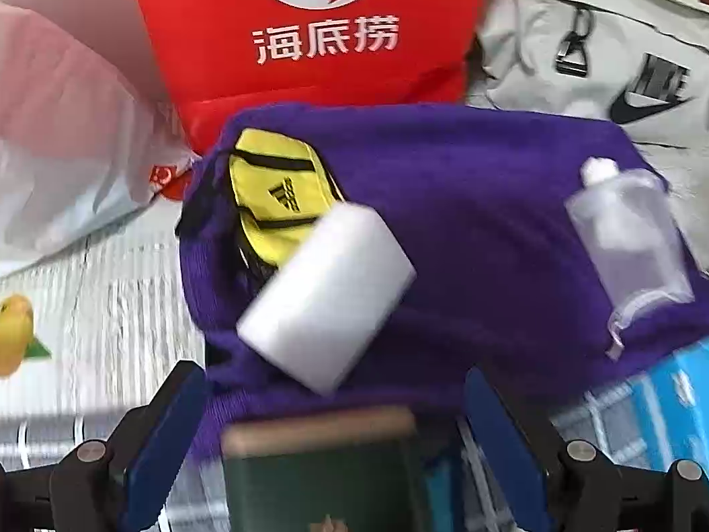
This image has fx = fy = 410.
1. Locate a purple towel and estimate the distance from the camera (millimetres). Not visible? Then just say "NOT_FOUND".
column 478, row 196, 285 millimetres
2. Point to the yellow pouch. Not visible? Then just say "NOT_FOUND".
column 279, row 196
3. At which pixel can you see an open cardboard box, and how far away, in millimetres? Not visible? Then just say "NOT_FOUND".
NOT_FOUND
